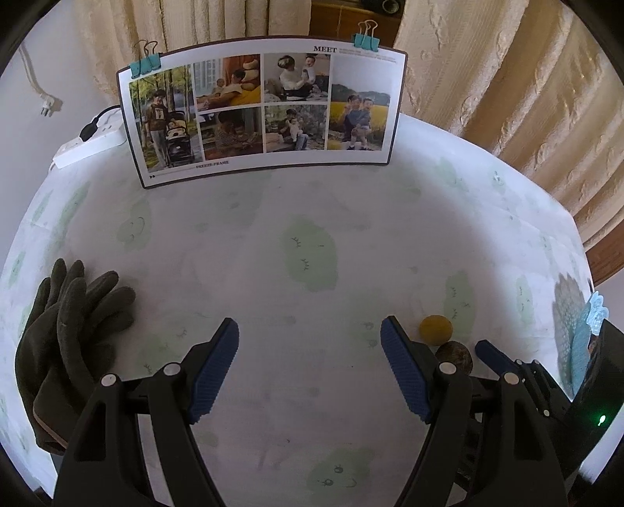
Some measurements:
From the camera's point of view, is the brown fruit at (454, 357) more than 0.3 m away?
no

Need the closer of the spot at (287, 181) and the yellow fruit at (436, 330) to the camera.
the yellow fruit at (436, 330)

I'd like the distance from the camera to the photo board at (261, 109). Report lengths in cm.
20 cm

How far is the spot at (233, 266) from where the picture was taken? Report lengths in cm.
19 cm

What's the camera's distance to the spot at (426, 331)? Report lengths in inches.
7 in

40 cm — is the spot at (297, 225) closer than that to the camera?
yes

